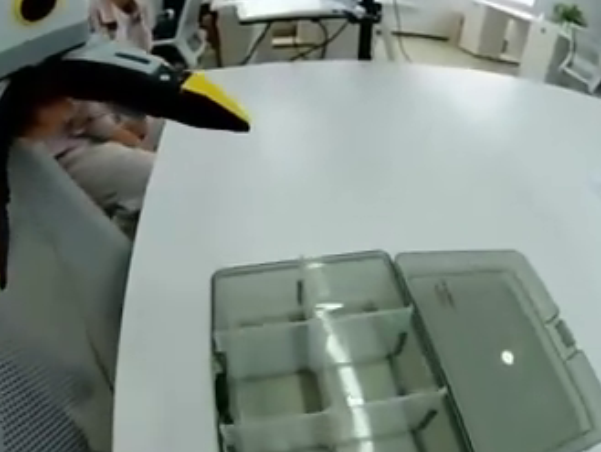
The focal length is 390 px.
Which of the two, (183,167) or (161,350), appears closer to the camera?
(161,350)

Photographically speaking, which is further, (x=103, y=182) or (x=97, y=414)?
(x=103, y=182)

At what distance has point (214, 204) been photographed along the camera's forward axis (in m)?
0.373

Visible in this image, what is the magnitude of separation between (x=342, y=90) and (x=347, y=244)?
15.12 inches

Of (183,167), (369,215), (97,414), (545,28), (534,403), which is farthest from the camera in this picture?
(545,28)

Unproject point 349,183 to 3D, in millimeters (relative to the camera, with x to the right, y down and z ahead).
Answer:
(50, -44, 396)

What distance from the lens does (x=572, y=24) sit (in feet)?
8.308

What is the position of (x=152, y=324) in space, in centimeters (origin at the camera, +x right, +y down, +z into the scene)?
(-10.9, 6.8, 26.2)

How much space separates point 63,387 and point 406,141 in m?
0.448

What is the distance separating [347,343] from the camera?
21.6cm

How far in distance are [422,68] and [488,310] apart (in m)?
0.678

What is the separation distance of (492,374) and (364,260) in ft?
0.357

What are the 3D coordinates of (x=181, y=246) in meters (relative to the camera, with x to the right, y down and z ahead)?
(-0.104, 0.015, 0.328)

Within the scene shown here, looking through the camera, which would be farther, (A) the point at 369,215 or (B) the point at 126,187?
(B) the point at 126,187

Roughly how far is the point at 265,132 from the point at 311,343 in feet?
1.119

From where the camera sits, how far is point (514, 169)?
1.445 feet

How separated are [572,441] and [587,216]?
0.320 meters

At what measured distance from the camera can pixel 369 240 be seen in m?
0.328

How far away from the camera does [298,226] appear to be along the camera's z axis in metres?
0.343

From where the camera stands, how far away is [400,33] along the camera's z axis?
436.6cm

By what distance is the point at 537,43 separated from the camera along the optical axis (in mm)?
2948

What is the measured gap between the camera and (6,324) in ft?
0.628

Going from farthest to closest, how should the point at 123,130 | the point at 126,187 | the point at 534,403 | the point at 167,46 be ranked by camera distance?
the point at 167,46 → the point at 123,130 → the point at 126,187 → the point at 534,403
